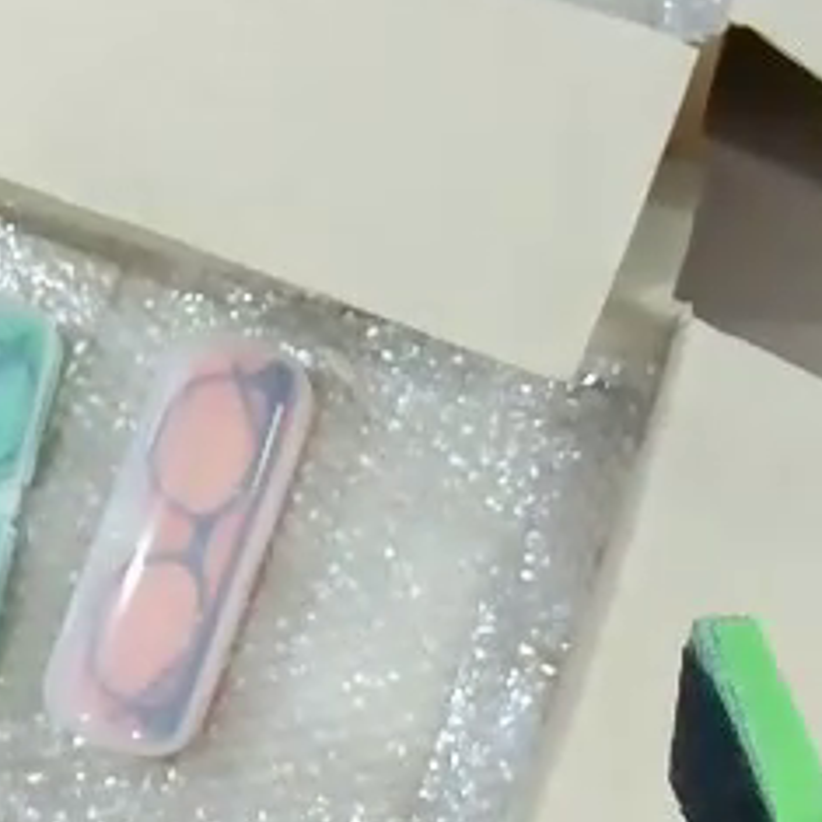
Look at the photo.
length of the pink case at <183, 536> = 171mm
